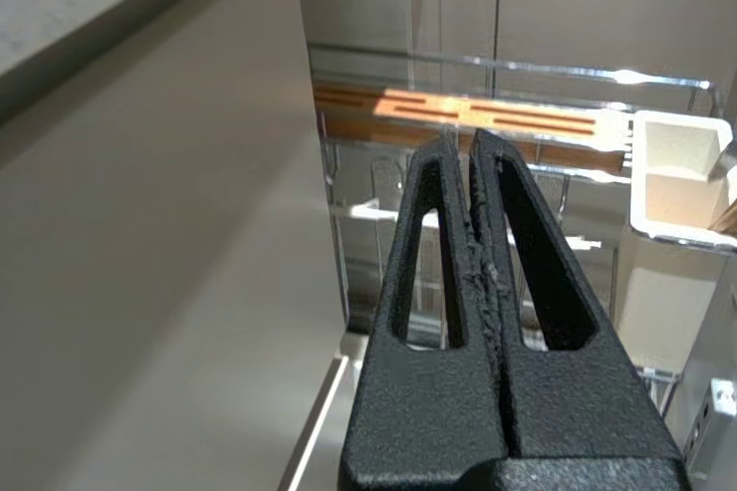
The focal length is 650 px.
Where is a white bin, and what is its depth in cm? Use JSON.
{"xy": [674, 255], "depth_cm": 47.1}
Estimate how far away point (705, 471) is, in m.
0.611
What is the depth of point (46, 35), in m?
0.168
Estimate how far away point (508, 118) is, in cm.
58.8
